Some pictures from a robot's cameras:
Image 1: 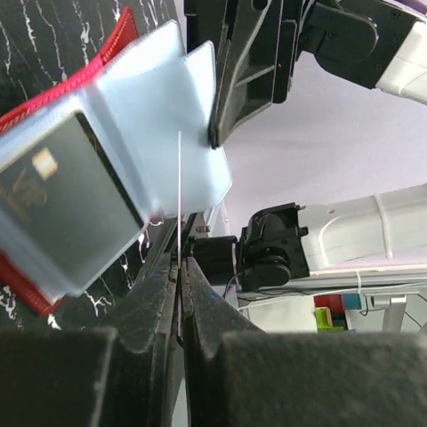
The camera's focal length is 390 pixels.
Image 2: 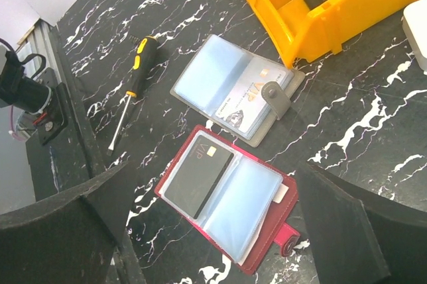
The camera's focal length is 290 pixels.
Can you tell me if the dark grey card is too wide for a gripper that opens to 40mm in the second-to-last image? yes
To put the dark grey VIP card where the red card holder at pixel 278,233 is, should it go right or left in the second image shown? right
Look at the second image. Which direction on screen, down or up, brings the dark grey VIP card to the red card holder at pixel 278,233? down
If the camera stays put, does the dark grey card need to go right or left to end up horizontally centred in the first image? right
